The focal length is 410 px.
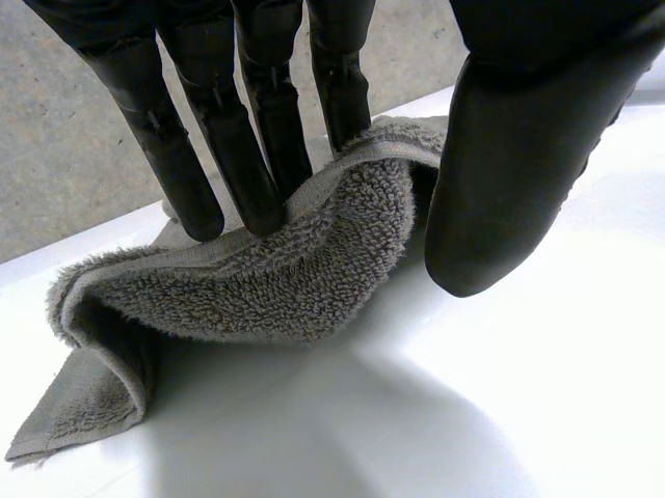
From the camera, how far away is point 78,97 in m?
0.56

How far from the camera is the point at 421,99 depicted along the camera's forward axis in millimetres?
809

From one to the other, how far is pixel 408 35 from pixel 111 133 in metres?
0.56

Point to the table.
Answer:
(498,415)

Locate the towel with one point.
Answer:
[291, 280]

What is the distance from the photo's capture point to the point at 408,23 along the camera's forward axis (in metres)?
0.78

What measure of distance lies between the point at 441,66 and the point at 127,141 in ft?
2.03

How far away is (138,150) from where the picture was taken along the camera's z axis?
1.997 feet

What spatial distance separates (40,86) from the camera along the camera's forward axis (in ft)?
1.75

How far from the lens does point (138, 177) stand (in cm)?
61.7

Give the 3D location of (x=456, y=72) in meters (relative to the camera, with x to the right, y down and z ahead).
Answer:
(0.261, -0.384, 0.861)

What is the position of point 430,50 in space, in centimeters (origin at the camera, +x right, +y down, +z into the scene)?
(19.5, -40.7, 81.4)

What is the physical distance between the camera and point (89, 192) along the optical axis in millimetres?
591

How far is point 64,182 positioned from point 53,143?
2.09 inches

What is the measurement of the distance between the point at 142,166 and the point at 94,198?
84 mm

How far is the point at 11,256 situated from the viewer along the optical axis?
562 millimetres
